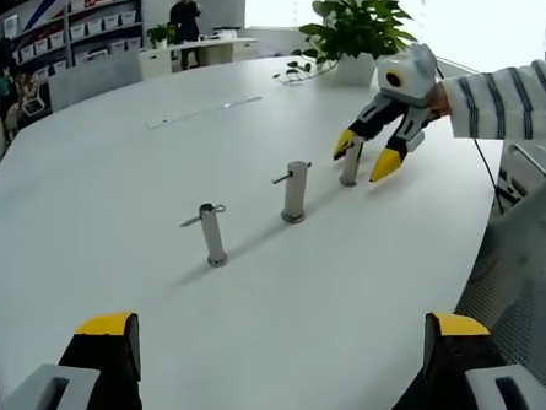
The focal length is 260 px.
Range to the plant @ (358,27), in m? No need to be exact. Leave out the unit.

0.66

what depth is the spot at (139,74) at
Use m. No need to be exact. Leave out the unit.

0.90

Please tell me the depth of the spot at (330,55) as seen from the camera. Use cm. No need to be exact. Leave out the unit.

73

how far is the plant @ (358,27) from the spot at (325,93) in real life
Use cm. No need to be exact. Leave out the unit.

28

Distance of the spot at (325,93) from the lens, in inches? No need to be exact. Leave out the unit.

27

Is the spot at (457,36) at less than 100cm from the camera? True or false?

False.

